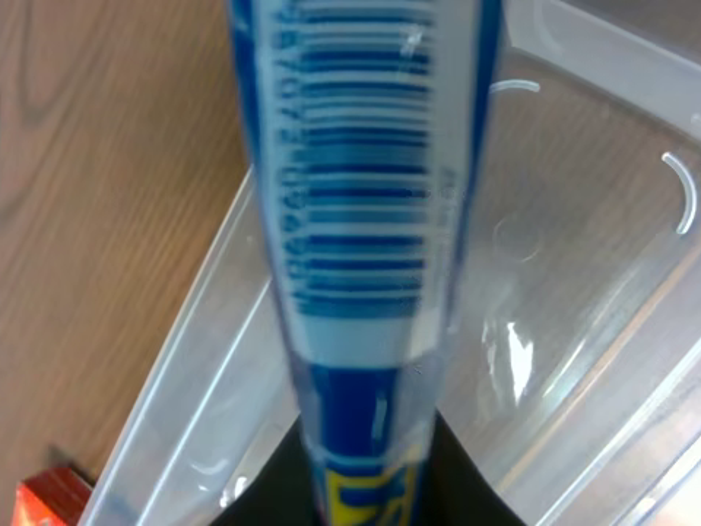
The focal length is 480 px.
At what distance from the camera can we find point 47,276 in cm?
34.4

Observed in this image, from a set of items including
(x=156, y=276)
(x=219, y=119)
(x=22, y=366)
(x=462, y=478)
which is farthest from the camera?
(x=22, y=366)

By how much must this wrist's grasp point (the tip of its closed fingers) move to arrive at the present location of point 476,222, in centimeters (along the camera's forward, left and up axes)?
(11.3, -5.2, 5.2)

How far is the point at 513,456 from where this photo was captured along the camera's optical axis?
0.682 feet

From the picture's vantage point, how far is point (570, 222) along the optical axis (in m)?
0.191

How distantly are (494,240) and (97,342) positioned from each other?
10.64 inches

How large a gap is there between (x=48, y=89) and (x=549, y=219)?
13.14 inches

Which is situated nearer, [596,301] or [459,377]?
[596,301]

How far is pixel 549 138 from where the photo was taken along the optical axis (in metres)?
0.193

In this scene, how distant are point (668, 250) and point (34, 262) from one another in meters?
0.391

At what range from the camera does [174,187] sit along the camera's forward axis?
0.937ft

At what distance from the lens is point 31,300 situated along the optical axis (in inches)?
13.94

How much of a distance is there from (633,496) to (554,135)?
152 millimetres

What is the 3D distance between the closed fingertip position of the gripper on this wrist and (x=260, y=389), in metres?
0.167

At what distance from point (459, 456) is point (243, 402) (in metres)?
0.201

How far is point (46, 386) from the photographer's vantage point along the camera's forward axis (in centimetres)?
35.4

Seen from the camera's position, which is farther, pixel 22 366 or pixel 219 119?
pixel 22 366

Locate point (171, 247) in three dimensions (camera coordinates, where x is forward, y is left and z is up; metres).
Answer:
(0.290, 0.107, 0.009)

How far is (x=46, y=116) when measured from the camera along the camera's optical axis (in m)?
0.332

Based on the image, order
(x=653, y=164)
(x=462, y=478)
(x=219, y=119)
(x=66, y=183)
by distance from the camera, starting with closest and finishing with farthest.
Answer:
1. (x=462, y=478)
2. (x=653, y=164)
3. (x=219, y=119)
4. (x=66, y=183)

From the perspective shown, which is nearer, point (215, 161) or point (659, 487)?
point (659, 487)

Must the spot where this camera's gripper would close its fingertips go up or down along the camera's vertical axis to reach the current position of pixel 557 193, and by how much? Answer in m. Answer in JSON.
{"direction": "up", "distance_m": 0.063}

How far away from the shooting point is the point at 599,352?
190 millimetres

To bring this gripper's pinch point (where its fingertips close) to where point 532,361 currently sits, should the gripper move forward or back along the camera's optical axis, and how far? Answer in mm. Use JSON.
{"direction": "forward", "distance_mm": 107}

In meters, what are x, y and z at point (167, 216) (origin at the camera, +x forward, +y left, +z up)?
(0.289, 0.110, 0.028)

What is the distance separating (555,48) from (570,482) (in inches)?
7.18

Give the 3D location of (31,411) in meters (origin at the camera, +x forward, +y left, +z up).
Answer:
(0.364, 0.239, -0.111)
